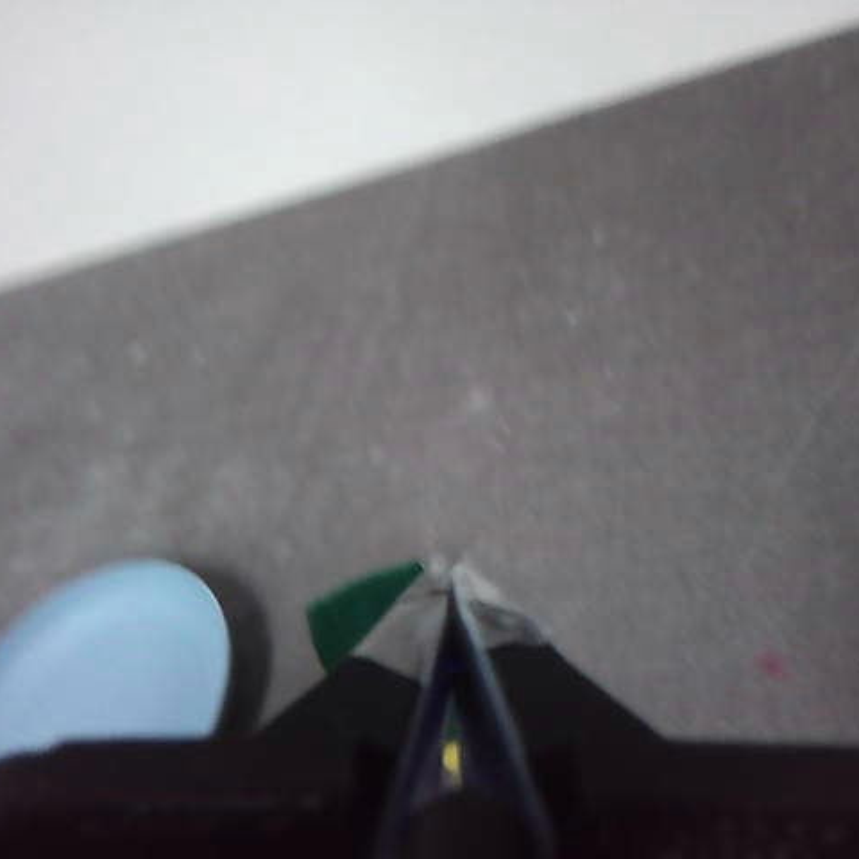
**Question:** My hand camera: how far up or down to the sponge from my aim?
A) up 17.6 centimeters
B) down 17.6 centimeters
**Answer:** B)

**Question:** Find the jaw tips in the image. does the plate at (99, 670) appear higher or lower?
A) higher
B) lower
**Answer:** B)

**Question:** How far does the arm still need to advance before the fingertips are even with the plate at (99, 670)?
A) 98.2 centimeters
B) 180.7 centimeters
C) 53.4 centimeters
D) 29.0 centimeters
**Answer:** D)

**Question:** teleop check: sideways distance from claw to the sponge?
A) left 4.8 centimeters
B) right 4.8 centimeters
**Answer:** A)

